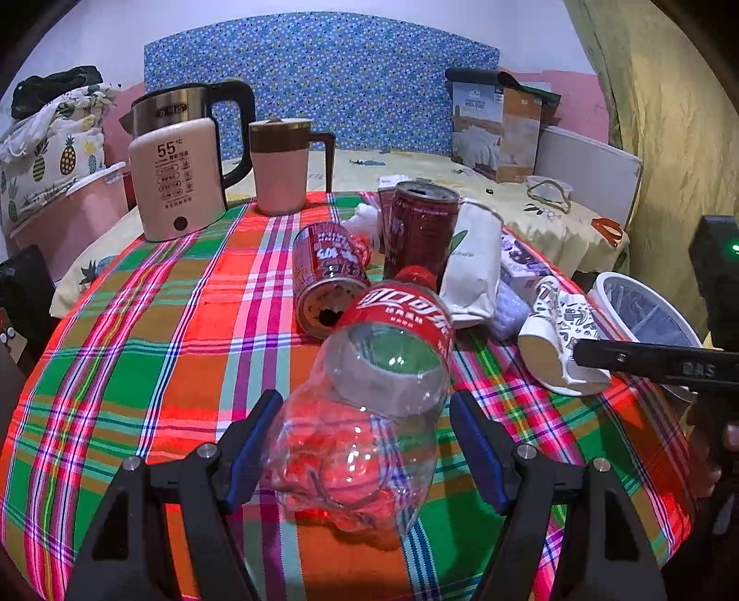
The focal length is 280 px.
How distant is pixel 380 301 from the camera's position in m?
0.12

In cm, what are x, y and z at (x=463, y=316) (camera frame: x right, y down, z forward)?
(6.2, -0.2, 17.2)

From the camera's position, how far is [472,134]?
115.2 centimetres

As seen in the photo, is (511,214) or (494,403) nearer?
(494,403)

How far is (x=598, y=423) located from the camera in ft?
0.44

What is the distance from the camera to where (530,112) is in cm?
92.5

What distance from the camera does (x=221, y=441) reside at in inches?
3.00

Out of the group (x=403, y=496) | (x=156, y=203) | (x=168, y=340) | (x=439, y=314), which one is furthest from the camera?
(x=156, y=203)

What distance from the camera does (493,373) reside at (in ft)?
0.56

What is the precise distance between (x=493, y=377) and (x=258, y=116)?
4.858 ft

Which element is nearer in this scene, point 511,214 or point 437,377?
point 437,377

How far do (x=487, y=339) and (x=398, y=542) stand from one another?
0.15 meters

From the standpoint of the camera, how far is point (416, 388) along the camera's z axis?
0.09 m

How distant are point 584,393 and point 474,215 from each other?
0.15 metres

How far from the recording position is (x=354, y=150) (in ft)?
4.27

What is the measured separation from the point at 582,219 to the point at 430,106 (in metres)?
1.00

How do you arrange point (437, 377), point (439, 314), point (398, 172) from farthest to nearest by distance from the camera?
point (398, 172) → point (439, 314) → point (437, 377)

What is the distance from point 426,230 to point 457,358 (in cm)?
9.0

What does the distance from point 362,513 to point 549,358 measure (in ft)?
0.47

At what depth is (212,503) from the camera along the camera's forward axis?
0.05 m

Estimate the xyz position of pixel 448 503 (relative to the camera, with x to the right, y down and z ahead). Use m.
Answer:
(0.038, 0.084, 0.107)

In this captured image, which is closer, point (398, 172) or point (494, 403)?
point (494, 403)

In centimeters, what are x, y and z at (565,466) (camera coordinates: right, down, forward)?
(6.3, 4.6, 6.4)
